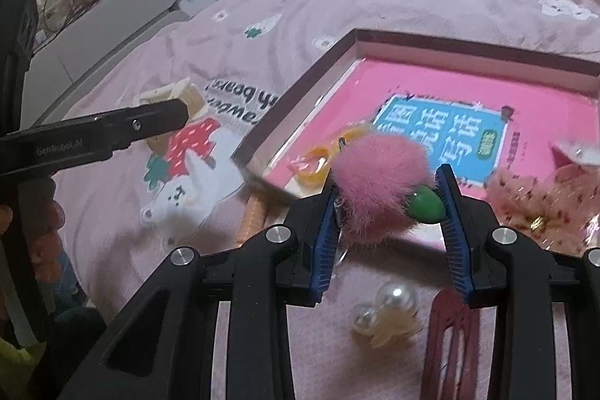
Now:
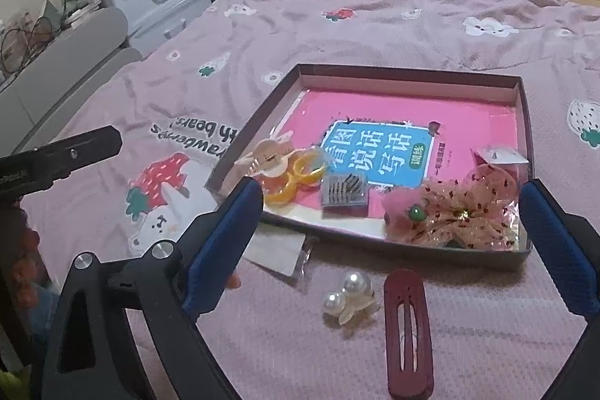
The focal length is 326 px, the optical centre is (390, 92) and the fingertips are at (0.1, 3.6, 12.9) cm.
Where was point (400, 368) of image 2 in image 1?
out of view
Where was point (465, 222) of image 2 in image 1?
[539, 232]
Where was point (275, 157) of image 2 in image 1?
[320, 130]
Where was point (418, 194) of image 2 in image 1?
[487, 190]
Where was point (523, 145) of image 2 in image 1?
out of view
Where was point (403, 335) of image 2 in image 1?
[445, 364]
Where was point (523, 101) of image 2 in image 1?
out of view
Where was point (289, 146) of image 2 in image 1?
[338, 120]
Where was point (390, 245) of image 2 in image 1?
[445, 255]
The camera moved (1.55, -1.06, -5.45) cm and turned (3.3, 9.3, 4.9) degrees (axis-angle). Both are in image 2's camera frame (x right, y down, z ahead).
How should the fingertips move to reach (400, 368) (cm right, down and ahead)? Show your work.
Match in image 1: out of view, so can't triangulate
Estimated depth ≈ 16.5 cm
Right of the camera ≈ 0.6 cm
Down from the camera ≈ 19.1 cm
From the fingertips = (right, down, depth) - fingertips = (0.6, 19.1, 16.5) - (0.1, 3.6, 12.9) = (0.5, 15.5, 3.6) cm
Between the fingers? no
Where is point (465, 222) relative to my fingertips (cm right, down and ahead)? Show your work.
Match in image 1: (539, 232)
Lens distortion: too large to triangulate
Estimated depth ≈ 24.6 cm
Right of the camera ≈ 6.1 cm
Down from the camera ≈ 10.6 cm
From the fingertips = (right, down, depth) - fingertips = (6.1, 10.6, 24.6) - (0.1, 3.6, 12.9) = (6.0, 7.0, 11.7) cm
Between the fingers? no
